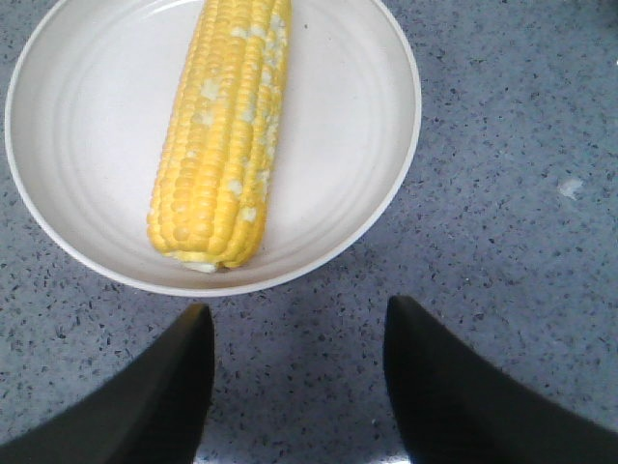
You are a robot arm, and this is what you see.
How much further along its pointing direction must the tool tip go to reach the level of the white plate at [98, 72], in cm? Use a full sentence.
Along the tool axis, the white plate at [98, 72] sits beyond the tool tip by 16.0 centimeters.
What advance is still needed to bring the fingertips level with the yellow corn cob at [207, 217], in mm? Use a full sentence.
Measured along the approach axis, the fingertips are short of the yellow corn cob at [207, 217] by 65 millimeters.
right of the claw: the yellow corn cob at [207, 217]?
no
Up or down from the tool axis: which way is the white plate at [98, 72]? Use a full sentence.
In the gripper's frame, pointing straight at the white plate at [98, 72] requires the gripper to move up.
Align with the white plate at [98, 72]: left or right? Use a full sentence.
Compared with the jaws, the white plate at [98, 72] is off to the left.
